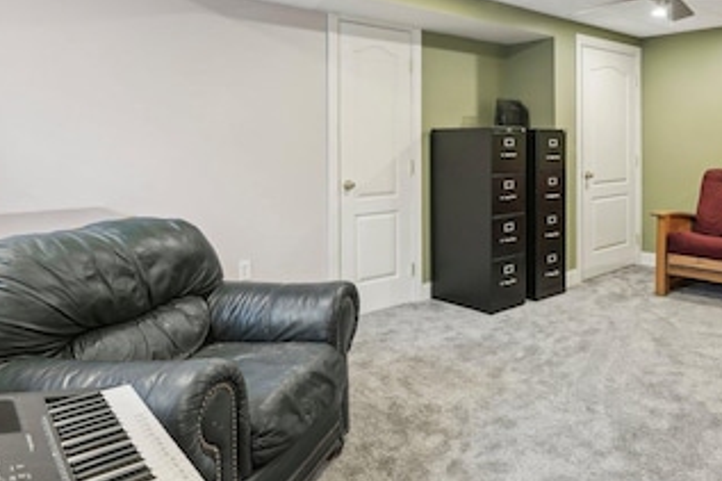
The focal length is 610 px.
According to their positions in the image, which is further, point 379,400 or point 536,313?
point 536,313

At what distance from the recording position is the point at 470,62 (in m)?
5.01

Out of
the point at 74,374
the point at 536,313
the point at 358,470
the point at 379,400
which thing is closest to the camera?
the point at 74,374

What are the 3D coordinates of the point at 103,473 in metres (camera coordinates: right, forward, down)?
(-0.36, 1.07, 0.33)

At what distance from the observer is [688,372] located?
10.0 feet

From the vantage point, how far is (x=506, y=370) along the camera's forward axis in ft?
10.8

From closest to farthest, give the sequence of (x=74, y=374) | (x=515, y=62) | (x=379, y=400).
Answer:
(x=74, y=374)
(x=379, y=400)
(x=515, y=62)

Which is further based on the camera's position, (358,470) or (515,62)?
(515,62)

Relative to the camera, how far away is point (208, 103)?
384 cm

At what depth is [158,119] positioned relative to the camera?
3704 millimetres

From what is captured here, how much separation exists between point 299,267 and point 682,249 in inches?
113

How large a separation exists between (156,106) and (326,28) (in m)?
1.23

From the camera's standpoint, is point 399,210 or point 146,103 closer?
point 146,103

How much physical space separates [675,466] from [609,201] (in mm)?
3428

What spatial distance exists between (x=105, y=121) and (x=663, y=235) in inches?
152

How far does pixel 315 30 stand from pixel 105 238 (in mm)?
2237

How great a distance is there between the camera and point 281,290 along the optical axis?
2703mm

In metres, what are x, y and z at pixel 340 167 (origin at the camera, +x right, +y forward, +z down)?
(-0.11, 4.42, -0.54)

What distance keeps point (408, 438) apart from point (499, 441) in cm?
37

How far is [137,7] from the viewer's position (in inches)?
140

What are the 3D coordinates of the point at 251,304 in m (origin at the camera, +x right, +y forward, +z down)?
(-0.41, 2.71, 0.24)

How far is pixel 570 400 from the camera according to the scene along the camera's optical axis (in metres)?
2.87

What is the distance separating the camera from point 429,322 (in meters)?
4.30
